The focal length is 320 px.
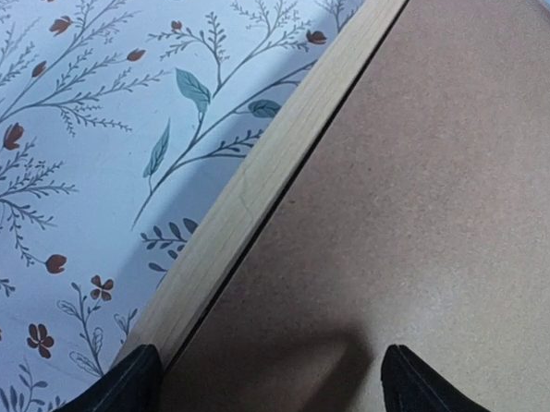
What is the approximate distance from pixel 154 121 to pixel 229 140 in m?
0.037

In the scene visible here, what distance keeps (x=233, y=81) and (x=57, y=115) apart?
0.304 feet

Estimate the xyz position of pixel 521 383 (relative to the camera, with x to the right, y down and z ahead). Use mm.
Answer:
(128, 92, 110)

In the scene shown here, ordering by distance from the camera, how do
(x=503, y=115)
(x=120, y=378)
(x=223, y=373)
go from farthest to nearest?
(x=503, y=115), (x=223, y=373), (x=120, y=378)

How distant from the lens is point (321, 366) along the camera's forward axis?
103 millimetres

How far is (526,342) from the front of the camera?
11.3 centimetres

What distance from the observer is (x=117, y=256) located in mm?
124

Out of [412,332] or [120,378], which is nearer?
[120,378]

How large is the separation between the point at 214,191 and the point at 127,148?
0.047 m

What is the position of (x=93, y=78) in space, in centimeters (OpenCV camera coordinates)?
(-9.4, -6.6, 13.5)

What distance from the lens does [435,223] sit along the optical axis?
0.115 m

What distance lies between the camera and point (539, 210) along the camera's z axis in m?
0.119

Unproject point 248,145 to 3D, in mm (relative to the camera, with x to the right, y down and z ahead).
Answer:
(-12, -27, 140)

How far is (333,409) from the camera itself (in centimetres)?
10.1

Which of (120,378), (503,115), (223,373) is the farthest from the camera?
(503,115)

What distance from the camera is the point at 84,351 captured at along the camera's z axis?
0.374 feet

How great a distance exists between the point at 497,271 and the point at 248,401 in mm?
116

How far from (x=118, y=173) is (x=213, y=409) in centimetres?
10.7

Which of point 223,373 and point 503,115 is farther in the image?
point 503,115

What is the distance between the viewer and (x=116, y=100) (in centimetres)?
13.5

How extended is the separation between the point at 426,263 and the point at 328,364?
53 millimetres

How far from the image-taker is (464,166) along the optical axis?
0.121 meters

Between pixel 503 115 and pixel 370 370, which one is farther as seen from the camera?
pixel 503 115
